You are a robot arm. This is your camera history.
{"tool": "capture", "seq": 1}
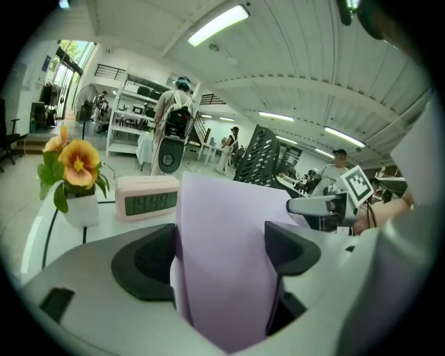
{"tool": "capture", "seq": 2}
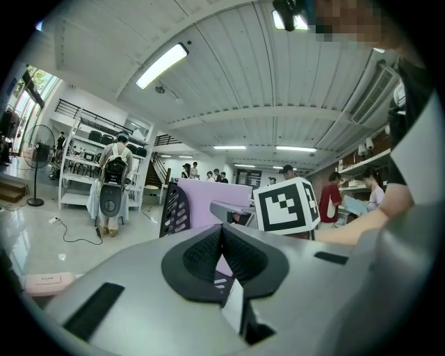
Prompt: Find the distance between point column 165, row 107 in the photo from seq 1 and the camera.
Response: 1.06 m

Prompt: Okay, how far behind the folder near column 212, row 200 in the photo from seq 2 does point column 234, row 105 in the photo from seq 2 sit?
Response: 1.87 m

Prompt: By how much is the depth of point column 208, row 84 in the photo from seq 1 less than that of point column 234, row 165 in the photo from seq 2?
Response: 1.95 m

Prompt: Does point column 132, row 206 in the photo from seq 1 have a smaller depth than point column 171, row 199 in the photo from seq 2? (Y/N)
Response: Y

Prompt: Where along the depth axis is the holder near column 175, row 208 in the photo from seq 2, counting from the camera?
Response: 0.28 m

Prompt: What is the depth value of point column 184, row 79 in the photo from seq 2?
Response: 1.52 m

